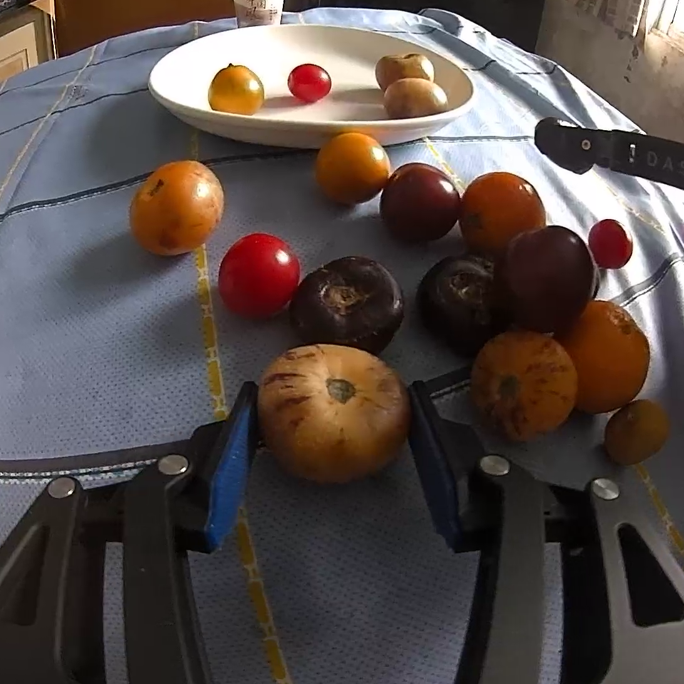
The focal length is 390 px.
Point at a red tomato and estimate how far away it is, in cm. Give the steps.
Pixel: (260, 271)
Edge pixels: (237, 313), (278, 238)
Size in pixels = √((278 - 237)² + (313 - 238)²) = 85 px
Actual size ≈ 3.3 cm
Distance = focal length · actual size / size in pixels = 390 · 3.3 / 85 = 15.1 cm
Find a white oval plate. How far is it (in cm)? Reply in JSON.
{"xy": [350, 53], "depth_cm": 34.1}
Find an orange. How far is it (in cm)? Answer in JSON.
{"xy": [176, 208], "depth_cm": 14.8}
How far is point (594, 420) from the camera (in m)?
0.131
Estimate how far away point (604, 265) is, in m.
0.190
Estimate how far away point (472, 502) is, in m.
0.067
